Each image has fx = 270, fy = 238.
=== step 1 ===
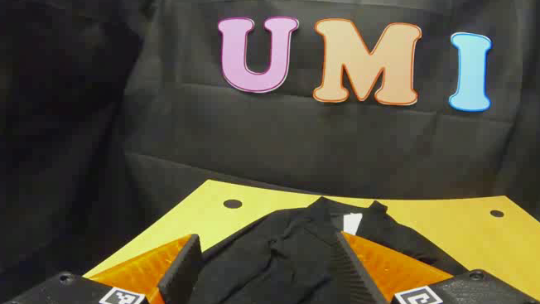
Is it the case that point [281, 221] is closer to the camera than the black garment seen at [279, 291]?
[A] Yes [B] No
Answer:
[B] No
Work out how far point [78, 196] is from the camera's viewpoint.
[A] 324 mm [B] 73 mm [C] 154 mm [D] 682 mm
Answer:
[D] 682 mm
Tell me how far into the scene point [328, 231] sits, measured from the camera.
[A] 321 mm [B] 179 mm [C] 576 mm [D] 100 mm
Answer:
[C] 576 mm
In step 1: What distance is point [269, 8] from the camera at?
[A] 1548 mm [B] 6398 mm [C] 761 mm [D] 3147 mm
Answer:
[C] 761 mm
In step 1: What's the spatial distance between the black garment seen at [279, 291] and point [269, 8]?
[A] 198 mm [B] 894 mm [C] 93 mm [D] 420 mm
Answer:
[B] 894 mm
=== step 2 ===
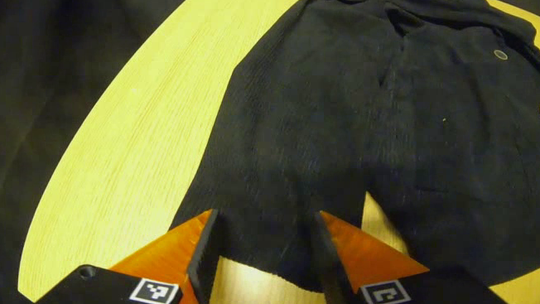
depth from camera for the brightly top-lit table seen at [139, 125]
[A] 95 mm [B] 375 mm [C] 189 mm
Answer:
[C] 189 mm
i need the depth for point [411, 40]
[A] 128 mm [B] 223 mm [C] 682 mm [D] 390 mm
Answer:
[B] 223 mm
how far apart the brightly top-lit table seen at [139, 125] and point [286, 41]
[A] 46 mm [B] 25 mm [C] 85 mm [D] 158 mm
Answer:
[D] 158 mm
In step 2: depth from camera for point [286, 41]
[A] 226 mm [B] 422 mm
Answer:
[A] 226 mm
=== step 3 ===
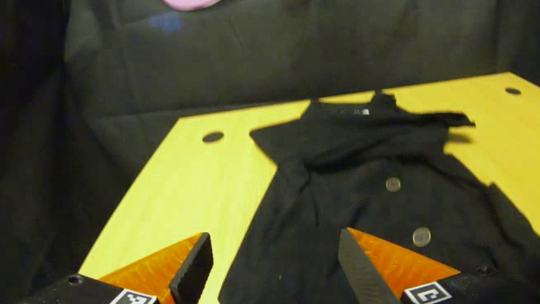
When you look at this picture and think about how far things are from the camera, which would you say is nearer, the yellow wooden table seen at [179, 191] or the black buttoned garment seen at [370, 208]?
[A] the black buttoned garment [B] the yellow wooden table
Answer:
[A] the black buttoned garment
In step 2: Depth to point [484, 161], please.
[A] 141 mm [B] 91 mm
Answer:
[A] 141 mm
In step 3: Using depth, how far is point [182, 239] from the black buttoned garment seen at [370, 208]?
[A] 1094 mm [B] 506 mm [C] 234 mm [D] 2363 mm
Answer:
[C] 234 mm
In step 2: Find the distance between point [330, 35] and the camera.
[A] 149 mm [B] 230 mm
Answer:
[B] 230 mm
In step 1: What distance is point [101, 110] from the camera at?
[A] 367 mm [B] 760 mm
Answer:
[B] 760 mm
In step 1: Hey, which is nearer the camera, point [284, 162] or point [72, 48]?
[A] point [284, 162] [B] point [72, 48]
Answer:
[B] point [72, 48]
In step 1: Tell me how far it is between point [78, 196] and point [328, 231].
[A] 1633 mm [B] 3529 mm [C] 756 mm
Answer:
[C] 756 mm
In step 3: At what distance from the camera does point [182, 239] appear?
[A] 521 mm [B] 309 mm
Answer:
[B] 309 mm
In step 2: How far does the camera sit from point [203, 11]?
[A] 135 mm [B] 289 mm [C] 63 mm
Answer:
[B] 289 mm
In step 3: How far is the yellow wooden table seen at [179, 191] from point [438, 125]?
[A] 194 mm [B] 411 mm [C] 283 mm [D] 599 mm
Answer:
[B] 411 mm
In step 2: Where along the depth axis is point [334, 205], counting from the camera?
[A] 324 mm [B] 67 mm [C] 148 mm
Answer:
[C] 148 mm
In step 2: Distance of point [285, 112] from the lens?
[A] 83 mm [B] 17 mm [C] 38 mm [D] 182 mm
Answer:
[D] 182 mm
